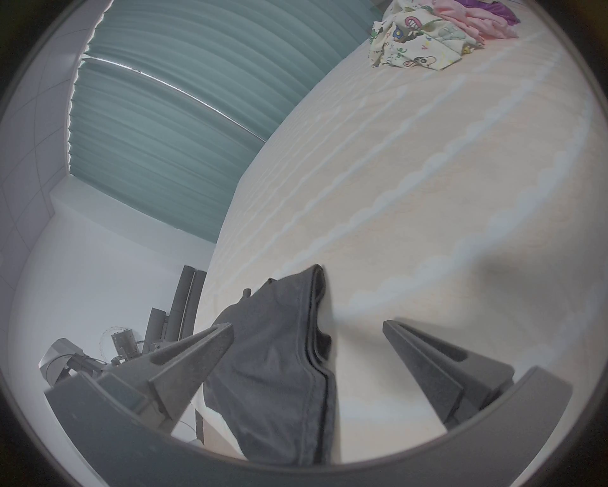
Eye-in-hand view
closer one (the point at (446, 185), the point at (196, 185)): point at (446, 185)
